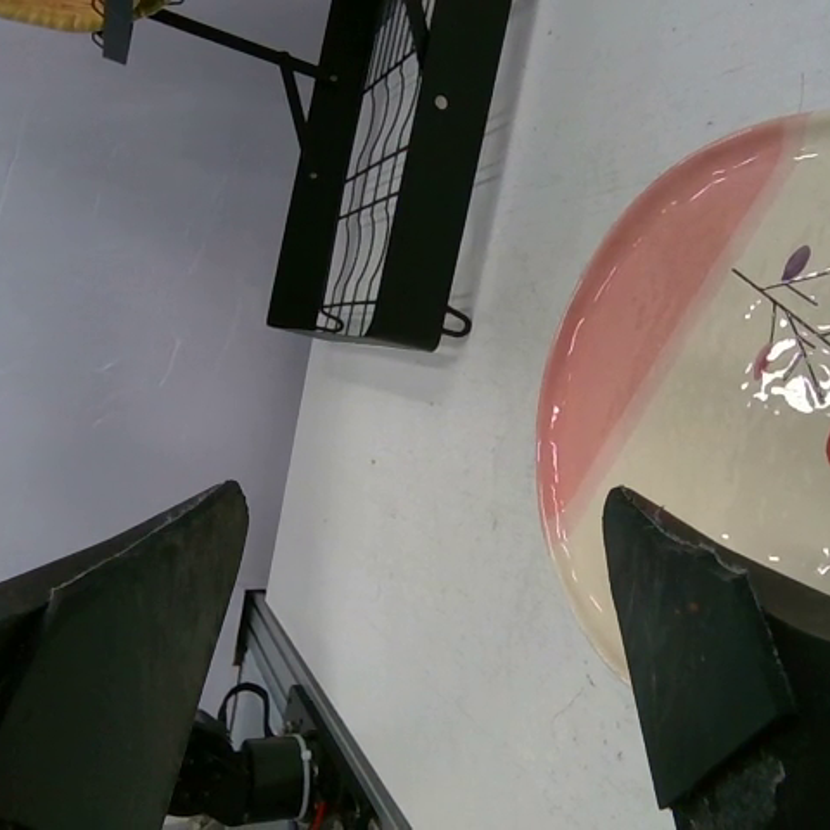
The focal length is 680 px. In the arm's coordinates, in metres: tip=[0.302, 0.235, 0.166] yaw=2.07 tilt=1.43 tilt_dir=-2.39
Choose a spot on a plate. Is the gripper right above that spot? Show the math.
Plate: pixel (775, 358)
Where the gripper would land: (796, 559)
Error right in the image: about 0.008 m, ignoring height (the point only appears left of the landing spot because of the viewpoint)
Error up in the image: about 0.065 m
Image right, in the arm's axes = (cos(yaw), sin(yaw)) = (cos(2.07), sin(2.07)) = (-0.479, 0.878)
Image up, in the arm's axes = (-sin(yaw), cos(yaw)) = (-0.878, -0.479)
Move = error right * image right + error up * image up = 0.008 * (-0.479, 0.878) + 0.065 * (-0.878, -0.479) = (-0.061, -0.024) m
Target = tip + move = (0.302, 0.235) + (-0.061, -0.024) = (0.241, 0.211) m
Length of the move = sqrt((-0.061)^2 + (-0.024)^2) = 0.066 m
Lined up (within 0.02 m)? 0.066 >= 0.02, so no
